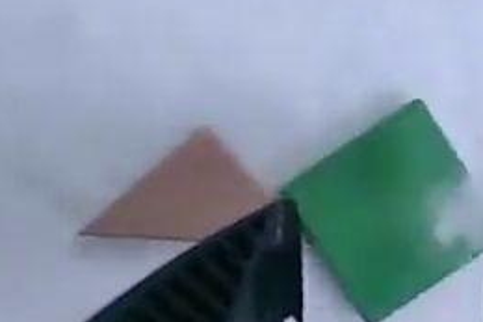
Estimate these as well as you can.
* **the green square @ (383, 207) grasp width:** 3.6 centimeters
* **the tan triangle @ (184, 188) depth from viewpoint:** 17.6 centimeters
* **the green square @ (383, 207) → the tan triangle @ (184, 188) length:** 4.2 centimeters
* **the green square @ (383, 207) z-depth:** 17.8 centimeters
